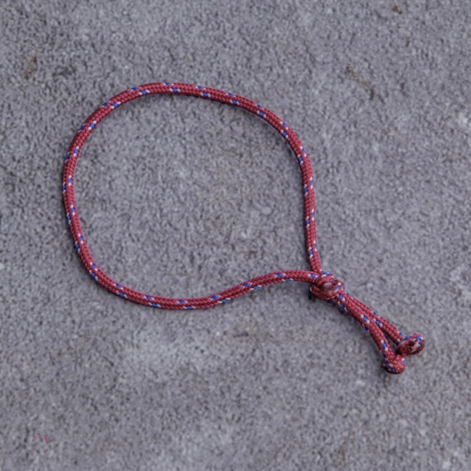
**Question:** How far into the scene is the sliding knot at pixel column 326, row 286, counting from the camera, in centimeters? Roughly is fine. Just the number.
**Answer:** 31

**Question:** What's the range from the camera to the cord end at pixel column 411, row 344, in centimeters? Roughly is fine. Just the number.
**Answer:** 31

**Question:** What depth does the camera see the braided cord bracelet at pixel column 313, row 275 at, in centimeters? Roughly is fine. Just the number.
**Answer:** 31

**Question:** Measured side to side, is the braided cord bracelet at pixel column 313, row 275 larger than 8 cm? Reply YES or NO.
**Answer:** NO

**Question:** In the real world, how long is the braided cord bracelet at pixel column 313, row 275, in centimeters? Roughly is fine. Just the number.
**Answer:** 12

